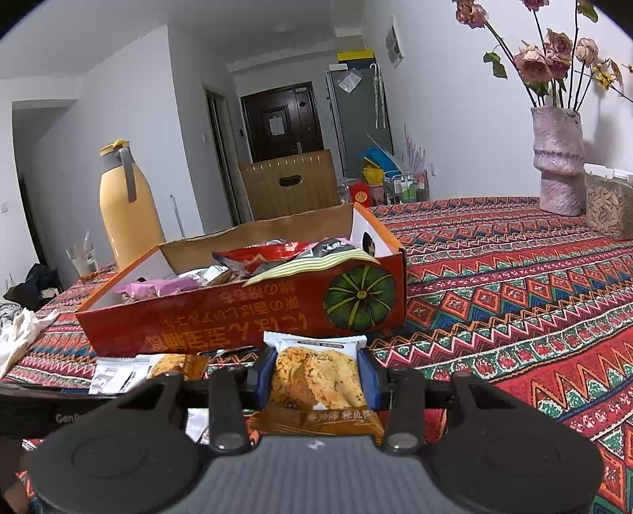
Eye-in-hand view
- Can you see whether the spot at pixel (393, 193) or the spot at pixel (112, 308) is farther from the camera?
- the spot at pixel (393, 193)
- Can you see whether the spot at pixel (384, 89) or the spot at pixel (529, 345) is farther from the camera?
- the spot at pixel (384, 89)
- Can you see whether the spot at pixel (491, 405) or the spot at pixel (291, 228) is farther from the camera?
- the spot at pixel (291, 228)
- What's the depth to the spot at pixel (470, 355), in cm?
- 19.4 centimetres
